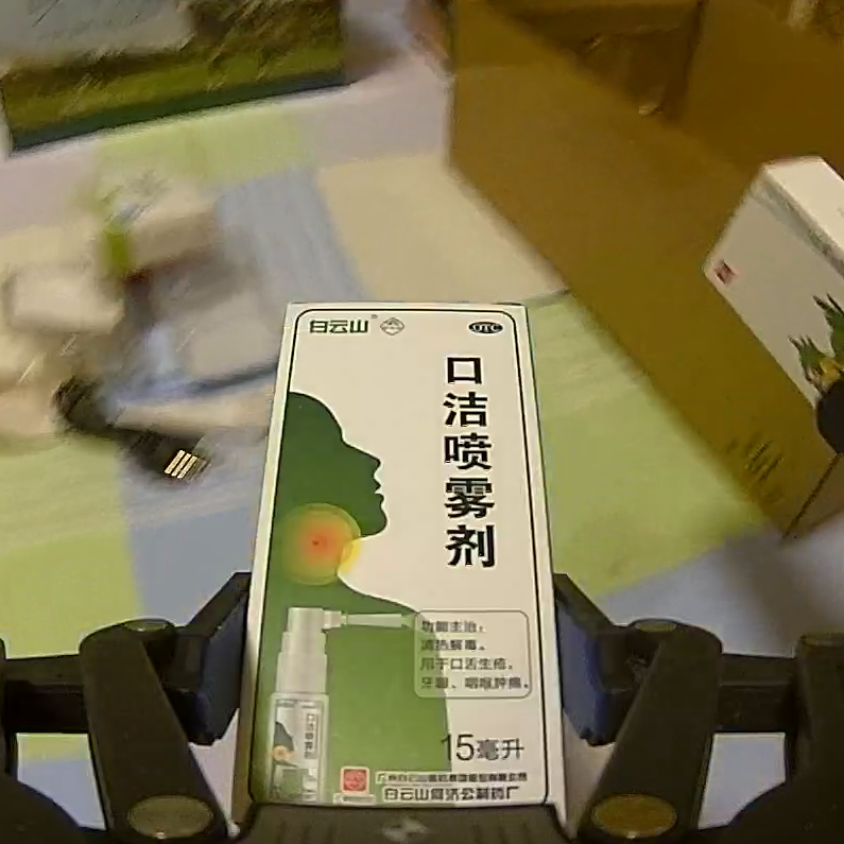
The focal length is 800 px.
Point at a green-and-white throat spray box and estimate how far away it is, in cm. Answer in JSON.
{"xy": [403, 650], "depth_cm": 12.9}
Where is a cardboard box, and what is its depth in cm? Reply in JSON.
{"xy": [616, 113], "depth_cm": 33.6}
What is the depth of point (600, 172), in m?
0.366
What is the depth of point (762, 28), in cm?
46.4
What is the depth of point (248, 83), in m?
0.569
